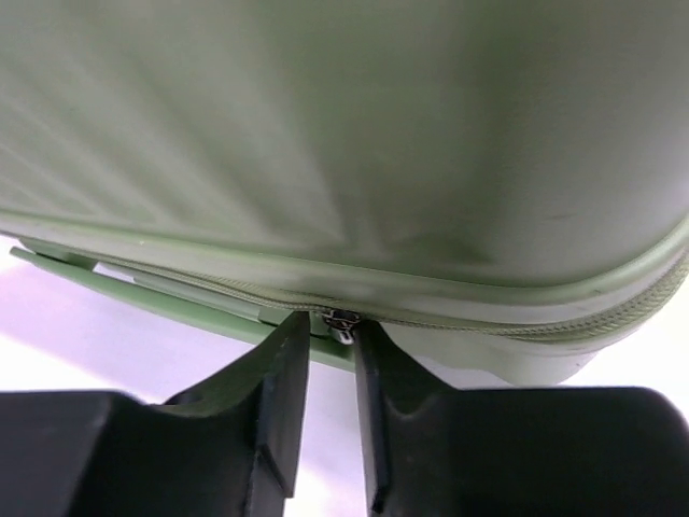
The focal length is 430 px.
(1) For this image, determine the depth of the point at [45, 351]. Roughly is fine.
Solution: 33 cm
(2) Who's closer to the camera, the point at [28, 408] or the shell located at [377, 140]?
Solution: The point at [28, 408]
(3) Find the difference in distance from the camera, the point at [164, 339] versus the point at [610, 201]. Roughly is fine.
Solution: 22 cm
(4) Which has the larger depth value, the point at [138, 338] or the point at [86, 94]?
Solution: The point at [138, 338]
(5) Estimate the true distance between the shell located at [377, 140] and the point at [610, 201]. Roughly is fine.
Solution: 4 cm
